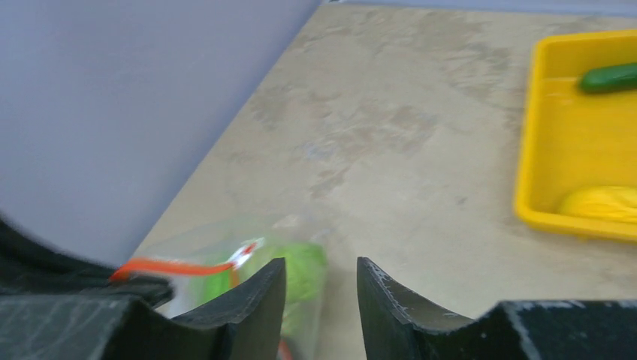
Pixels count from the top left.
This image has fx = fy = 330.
How far does the hand need to go straight ahead to be even with the food seen at [609, 79]?
=> 27.4 cm
what sideways move puts the gripper in line with the yellow tray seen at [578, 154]?
=> 30.2 cm right
From the fingertips, how far forward (along the gripper axis) is the yellow tray?
=> 21.5 cm
